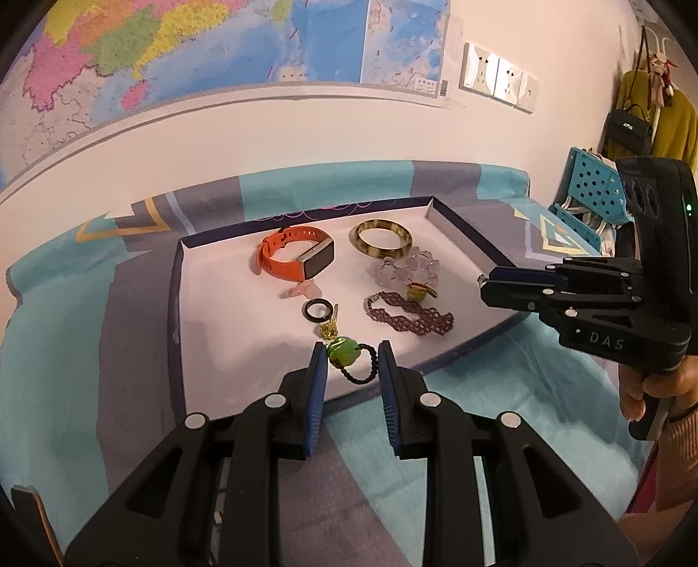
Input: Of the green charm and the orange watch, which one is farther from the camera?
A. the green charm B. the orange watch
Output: B
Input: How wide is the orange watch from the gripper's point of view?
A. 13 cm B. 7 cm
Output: B
